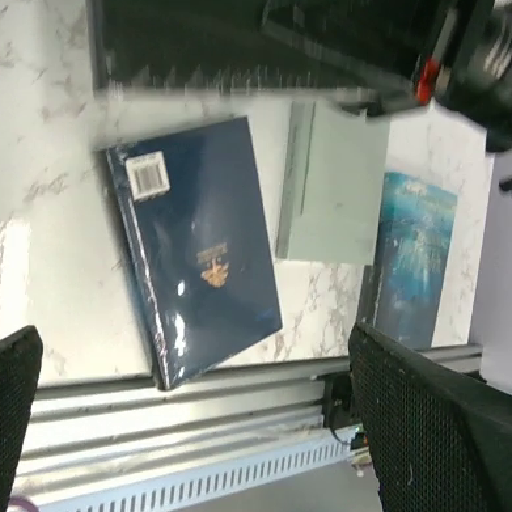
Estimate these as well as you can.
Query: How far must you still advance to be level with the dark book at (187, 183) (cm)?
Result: 25.7
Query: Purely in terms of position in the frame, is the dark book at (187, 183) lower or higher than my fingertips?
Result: higher
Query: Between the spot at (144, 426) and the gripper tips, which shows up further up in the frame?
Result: the gripper tips
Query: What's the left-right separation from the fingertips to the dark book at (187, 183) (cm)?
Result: 0.6 left
